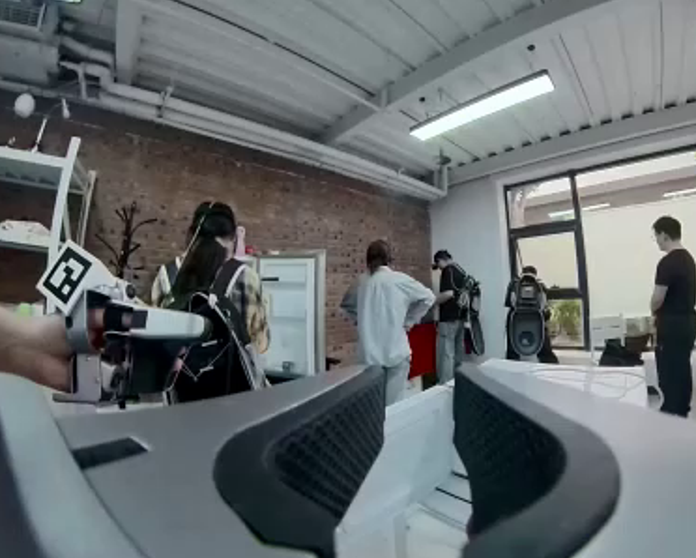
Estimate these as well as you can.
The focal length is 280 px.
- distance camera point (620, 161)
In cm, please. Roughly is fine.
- I'd say 209 cm.
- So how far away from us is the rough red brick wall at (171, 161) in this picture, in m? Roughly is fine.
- It's 2.19 m away.
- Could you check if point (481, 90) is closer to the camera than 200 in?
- yes
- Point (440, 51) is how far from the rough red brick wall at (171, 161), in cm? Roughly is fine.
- ~232 cm
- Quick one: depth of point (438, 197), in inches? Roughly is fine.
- Point (438, 197) sits about 146 in away.
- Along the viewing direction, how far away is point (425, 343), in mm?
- Somewhere near 3194 mm.
